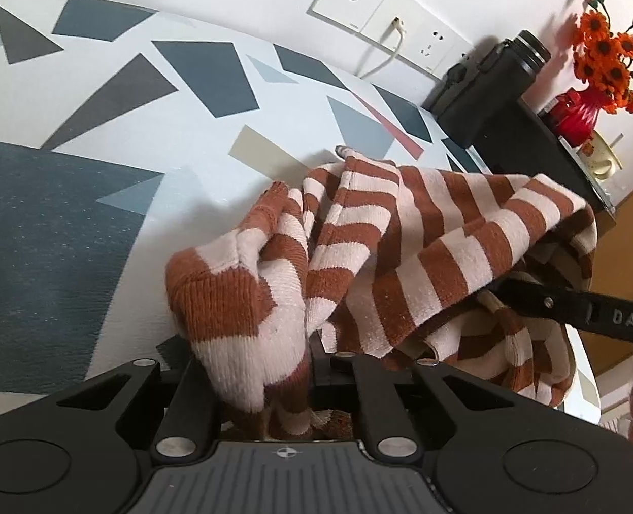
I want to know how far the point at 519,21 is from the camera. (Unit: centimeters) 50.6 cm
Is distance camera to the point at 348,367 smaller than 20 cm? Yep
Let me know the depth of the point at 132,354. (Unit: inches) 6.0 in
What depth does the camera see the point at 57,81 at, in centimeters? 20.4 cm
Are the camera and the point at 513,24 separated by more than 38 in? Nope
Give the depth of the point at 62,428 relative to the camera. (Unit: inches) 2.1 in
